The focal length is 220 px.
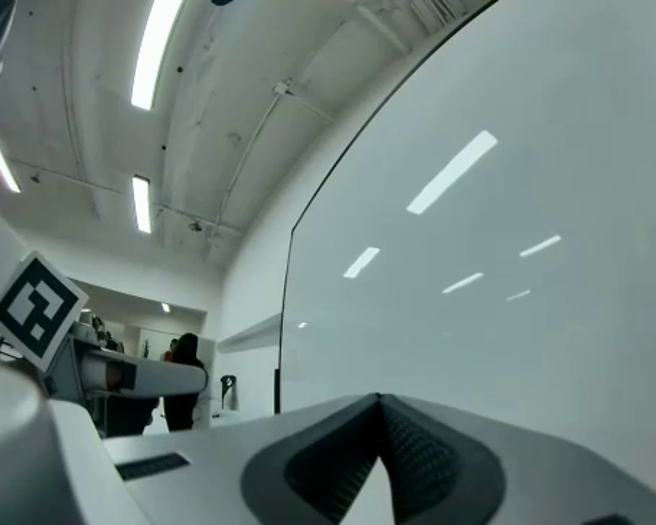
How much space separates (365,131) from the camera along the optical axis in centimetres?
50.2

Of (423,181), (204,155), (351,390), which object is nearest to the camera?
(423,181)

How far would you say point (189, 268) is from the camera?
401.0 cm

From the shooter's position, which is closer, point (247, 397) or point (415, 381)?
point (415, 381)

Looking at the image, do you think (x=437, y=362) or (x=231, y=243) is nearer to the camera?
(x=437, y=362)

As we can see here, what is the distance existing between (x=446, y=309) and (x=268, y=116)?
2179 mm

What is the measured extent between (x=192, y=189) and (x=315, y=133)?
199.3 centimetres

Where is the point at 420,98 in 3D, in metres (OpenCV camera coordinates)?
(0.147, -0.298, 0.320)

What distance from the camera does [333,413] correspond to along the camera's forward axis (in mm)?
81

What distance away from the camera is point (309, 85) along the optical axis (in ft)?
5.257

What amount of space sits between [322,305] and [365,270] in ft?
0.562

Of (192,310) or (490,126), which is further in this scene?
(192,310)

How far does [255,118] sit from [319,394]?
2.518 m

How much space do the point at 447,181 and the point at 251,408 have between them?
215.3cm

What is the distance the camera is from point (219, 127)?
216.1cm

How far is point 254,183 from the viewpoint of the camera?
260.0 cm

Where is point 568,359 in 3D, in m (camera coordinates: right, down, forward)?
(0.153, 0.062, 0.078)

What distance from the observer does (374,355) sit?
0.273 m

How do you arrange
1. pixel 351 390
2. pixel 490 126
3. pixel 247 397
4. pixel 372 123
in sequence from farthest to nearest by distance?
pixel 247 397 > pixel 372 123 > pixel 351 390 > pixel 490 126

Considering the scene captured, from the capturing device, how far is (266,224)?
91.56 inches

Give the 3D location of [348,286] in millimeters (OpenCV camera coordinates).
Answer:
(35, 42, 384)

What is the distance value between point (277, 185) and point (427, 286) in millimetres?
2597

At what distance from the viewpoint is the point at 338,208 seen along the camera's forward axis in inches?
20.68
